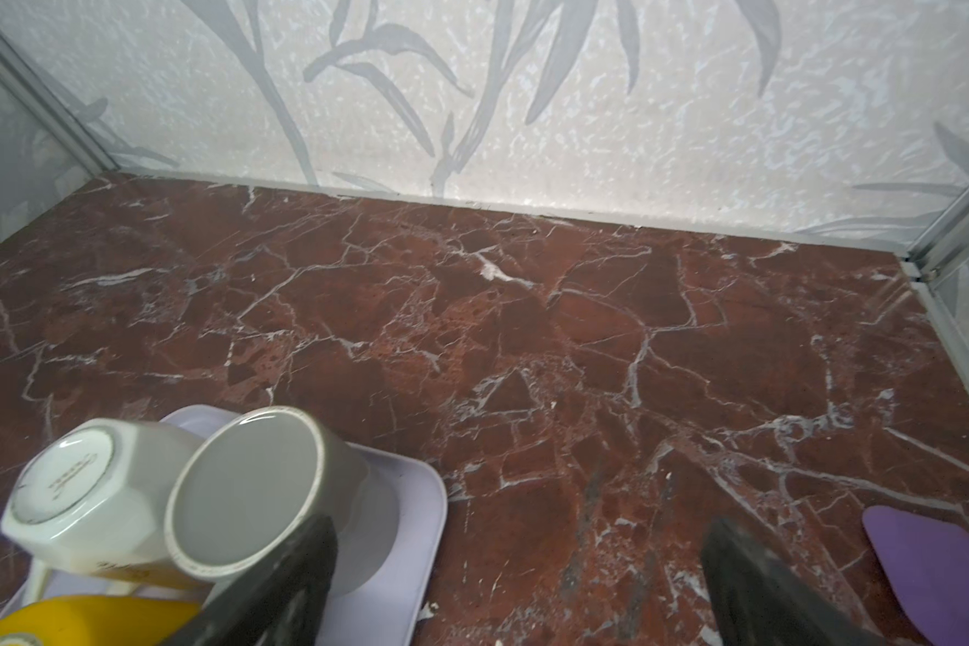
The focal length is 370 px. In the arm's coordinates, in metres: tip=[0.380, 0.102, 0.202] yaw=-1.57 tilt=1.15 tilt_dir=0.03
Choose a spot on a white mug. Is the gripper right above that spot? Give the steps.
White mug: pixel (86, 488)
Spot straight below the gripper: (528, 597)
Gap right in the picture ≈ -0.220 m
Gap up in the picture ≈ 0.038 m
Picture right, in the arm's axes = (cos(yaw), sin(yaw)) = (cos(-1.57), sin(-1.57)) = (0.001, -1.000)
Picture up, in the arm's axes = (-sin(yaw), cos(yaw)) = (1.000, 0.001)
Move = gap right × picture right + gap up × picture up = -0.220 × (0.001, -1.000) + 0.038 × (1.000, 0.001) = (0.038, 0.220) m
Goal = tip + move = (0.380, 0.102) + (0.038, 0.220) = (0.418, 0.322) m
Distance to move = √(0.038² + 0.220²) = 0.223 m
Lined up (within 0.02 m)? 0.223 ≥ 0.02, so no
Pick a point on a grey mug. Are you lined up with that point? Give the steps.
Grey mug: pixel (245, 488)
Spot straight below the gripper: (528, 597)
Gap right in the picture ≈ -0.137 m
Gap up in the picture ≈ 0.036 m
Picture right, in the arm's axes = (cos(yaw), sin(yaw)) = (cos(-1.57), sin(-1.57)) = (0.001, -1.000)
Picture up, in the arm's axes = (-sin(yaw), cos(yaw)) = (1.000, 0.001)
Move = gap right × picture right + gap up × picture up = -0.137 × (0.001, -1.000) + 0.036 × (1.000, 0.001) = (0.036, 0.137) m
Goal = tip + move = (0.380, 0.102) + (0.036, 0.137) = (0.416, 0.239) m
Distance to move = √(0.036² + 0.137²) = 0.142 m
Lined up (within 0.02 m)? 0.142 ≥ 0.02, so no
